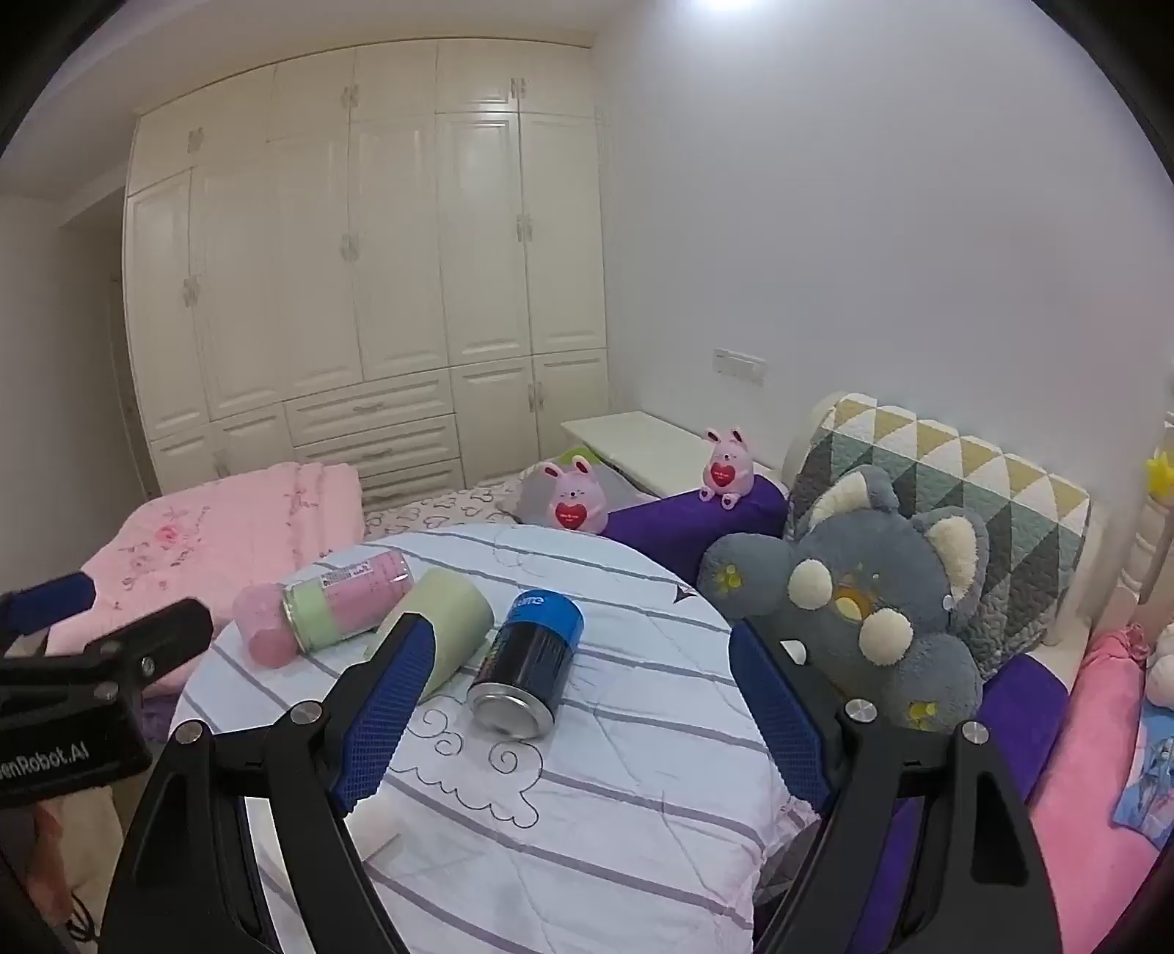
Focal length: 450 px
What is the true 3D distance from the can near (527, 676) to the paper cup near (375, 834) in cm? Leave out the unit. 15.8
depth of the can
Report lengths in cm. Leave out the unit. 28.7
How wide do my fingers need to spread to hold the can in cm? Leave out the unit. 6.1
